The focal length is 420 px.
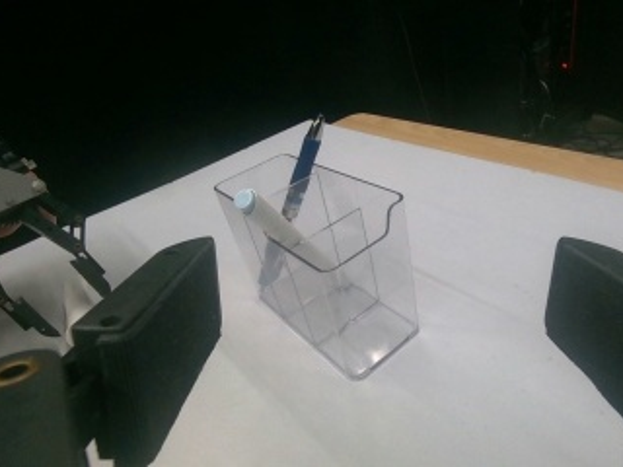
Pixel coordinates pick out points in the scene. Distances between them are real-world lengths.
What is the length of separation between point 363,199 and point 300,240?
4.6cm

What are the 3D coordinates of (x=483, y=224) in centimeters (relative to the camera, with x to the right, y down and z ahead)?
(15.0, -0.8, 35.8)

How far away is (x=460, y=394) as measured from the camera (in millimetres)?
232

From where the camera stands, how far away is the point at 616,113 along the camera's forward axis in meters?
1.608

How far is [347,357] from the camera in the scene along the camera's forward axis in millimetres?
247

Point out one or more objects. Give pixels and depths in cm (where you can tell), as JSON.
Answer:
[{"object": "blue pen", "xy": [304, 166], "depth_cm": 28.4}, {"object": "clear plastic holder", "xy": [335, 271]}, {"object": "white pen", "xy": [281, 234], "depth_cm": 23.7}]

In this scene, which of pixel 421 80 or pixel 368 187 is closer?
pixel 368 187

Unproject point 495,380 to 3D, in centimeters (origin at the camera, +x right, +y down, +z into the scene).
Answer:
(10.5, 8.4, 23.4)

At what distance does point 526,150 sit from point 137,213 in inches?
19.09

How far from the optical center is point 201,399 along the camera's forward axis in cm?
27.4

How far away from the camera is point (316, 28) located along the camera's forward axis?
4.143ft

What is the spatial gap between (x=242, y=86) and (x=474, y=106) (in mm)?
856

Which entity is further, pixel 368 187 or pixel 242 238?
pixel 242 238

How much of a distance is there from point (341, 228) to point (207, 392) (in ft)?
0.450

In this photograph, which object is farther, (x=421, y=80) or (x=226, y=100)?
(x=421, y=80)

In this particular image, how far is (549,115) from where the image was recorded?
173.2 centimetres

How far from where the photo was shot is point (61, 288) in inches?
16.98

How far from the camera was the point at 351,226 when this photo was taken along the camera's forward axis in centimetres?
26.5
